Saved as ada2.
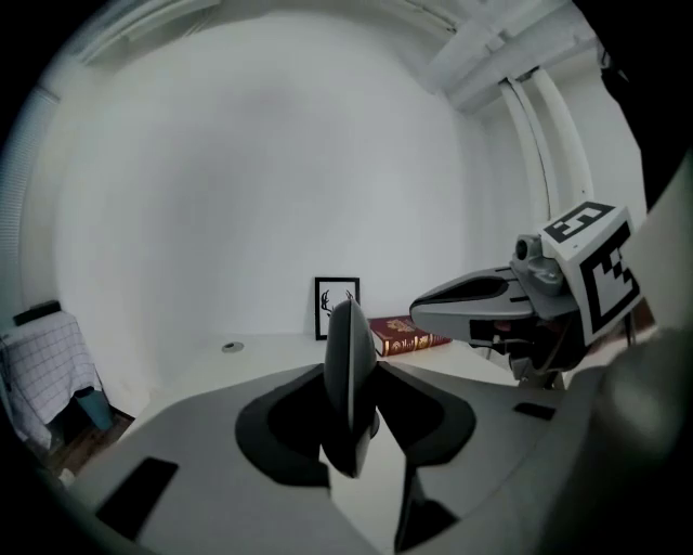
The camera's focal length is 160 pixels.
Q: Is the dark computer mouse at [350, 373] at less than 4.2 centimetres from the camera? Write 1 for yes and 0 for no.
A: 0
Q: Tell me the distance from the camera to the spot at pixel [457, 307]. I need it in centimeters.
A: Approx. 11.2 centimetres
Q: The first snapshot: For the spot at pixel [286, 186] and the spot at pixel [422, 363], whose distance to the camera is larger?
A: The spot at pixel [286, 186]
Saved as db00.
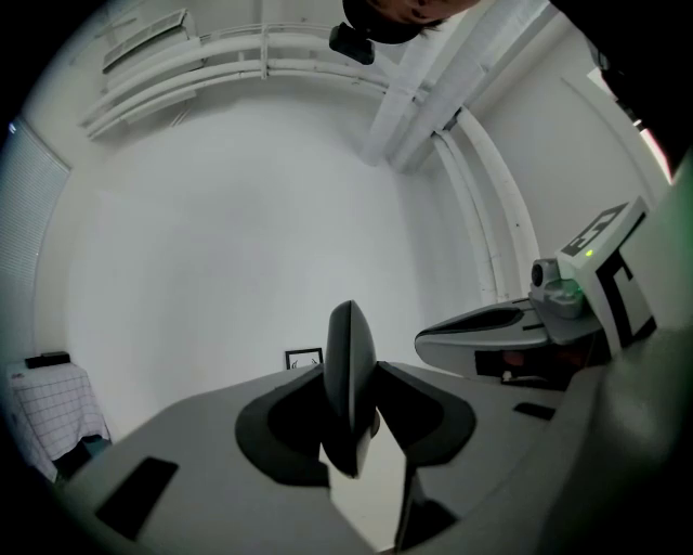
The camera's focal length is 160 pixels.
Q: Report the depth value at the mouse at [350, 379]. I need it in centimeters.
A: Approx. 7.7 centimetres
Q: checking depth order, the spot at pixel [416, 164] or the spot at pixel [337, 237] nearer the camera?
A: The spot at pixel [337, 237]
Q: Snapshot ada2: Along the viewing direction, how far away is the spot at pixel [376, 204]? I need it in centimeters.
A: Approx. 54.3 centimetres
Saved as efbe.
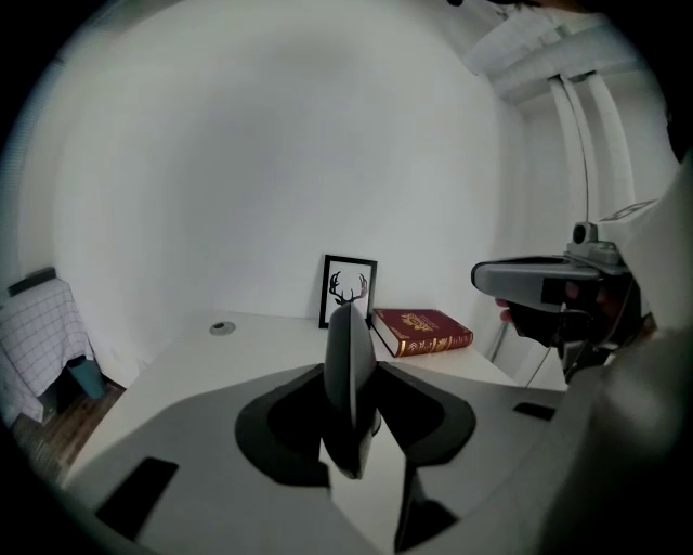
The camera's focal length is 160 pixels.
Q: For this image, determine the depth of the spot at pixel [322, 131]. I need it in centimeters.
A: Approx. 34.8 centimetres
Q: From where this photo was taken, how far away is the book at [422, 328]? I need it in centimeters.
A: Approx. 40.2 centimetres
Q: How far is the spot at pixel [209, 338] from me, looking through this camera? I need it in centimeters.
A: Approx. 29.8 centimetres
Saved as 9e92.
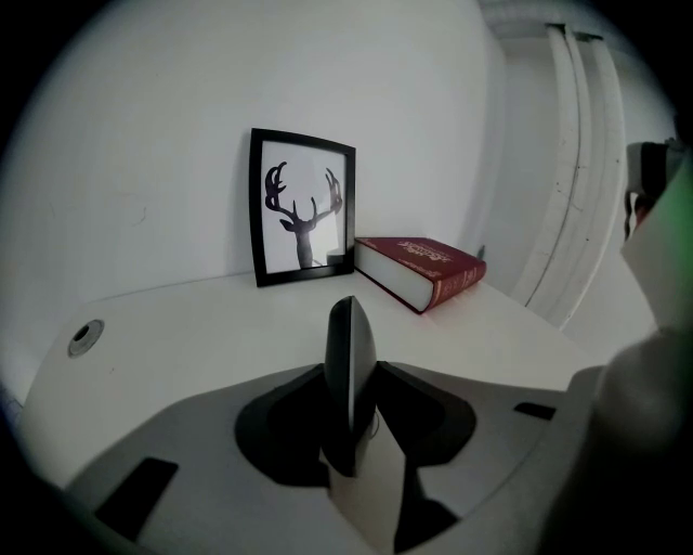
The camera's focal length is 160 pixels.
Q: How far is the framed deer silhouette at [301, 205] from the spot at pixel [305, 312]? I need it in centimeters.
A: Approx. 14.1 centimetres
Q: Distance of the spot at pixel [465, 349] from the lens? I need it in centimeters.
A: Approx. 14.9 centimetres
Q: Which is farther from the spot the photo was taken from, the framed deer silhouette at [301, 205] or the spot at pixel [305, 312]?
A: The framed deer silhouette at [301, 205]
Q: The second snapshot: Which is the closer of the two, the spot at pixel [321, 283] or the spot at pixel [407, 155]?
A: The spot at pixel [321, 283]
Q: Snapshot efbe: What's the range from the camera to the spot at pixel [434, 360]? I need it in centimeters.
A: Approx. 35.1 centimetres
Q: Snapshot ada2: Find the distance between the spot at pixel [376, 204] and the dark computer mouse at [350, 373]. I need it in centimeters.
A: Approx. 56.9 centimetres
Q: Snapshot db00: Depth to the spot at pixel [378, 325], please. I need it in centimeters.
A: Approx. 71.6 centimetres
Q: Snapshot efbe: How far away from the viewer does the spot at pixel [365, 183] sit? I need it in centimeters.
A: Approx. 40.9 centimetres
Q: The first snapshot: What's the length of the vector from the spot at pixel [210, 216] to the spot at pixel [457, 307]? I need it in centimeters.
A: Approx. 65.8 centimetres
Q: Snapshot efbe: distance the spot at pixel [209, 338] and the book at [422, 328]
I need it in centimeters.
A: Approx. 52.7 centimetres
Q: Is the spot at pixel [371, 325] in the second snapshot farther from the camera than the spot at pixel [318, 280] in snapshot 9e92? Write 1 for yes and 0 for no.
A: 1
